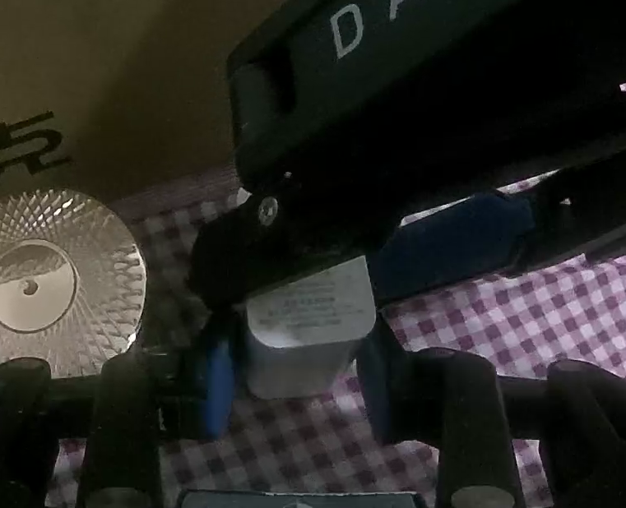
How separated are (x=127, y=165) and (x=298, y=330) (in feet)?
0.274

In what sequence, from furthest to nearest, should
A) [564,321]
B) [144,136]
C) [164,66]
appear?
[564,321]
[144,136]
[164,66]

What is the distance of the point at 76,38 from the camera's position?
12.3 cm

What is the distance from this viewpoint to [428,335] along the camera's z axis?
0.596 ft

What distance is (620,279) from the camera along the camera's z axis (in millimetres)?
193

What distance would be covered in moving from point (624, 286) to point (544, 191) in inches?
3.67

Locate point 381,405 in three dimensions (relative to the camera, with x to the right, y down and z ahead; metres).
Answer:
(0.012, 0.028, 0.110)

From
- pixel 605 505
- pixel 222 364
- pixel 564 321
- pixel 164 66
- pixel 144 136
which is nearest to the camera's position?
pixel 605 505

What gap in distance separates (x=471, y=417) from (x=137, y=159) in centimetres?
12.6

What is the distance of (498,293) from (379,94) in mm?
143

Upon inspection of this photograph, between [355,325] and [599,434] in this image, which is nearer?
[599,434]

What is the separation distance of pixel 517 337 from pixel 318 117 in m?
0.141

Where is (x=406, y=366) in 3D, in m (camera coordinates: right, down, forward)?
(0.017, 0.020, 0.110)

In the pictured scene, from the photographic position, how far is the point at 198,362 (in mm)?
111

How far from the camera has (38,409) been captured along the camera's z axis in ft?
0.287

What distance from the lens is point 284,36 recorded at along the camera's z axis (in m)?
0.067

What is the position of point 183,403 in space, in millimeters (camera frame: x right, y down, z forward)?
(-22, 26, 102)

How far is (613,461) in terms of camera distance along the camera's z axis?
0.069m

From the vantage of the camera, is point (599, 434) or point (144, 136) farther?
point (144, 136)

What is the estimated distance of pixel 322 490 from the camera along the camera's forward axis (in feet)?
0.522

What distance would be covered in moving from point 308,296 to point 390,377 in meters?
0.026

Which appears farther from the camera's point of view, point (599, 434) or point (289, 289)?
point (289, 289)

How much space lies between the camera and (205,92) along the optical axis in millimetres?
161
